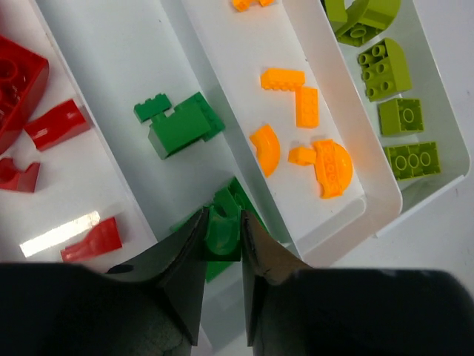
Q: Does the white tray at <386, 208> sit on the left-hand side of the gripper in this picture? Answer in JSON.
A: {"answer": false}
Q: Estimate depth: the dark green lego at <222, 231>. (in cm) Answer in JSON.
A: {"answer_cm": 13.3}
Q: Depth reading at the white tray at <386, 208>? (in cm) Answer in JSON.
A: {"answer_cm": 24.2}
